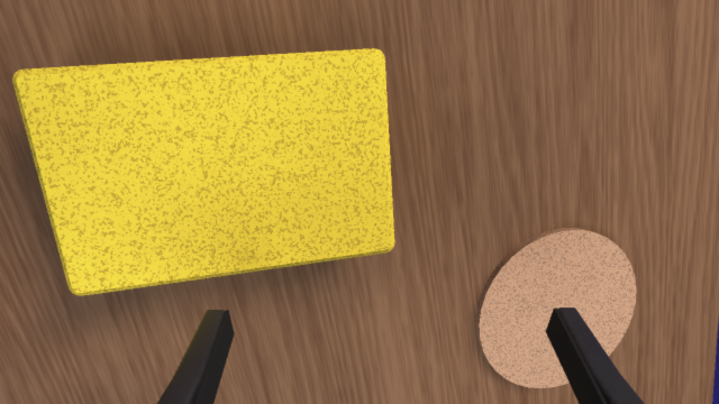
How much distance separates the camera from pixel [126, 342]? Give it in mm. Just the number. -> 188
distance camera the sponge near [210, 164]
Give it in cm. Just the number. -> 14.2
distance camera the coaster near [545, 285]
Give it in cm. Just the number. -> 21.9
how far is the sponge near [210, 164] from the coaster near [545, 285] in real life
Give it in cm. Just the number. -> 17.2
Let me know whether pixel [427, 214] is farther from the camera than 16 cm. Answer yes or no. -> Yes.
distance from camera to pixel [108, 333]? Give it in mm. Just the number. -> 186
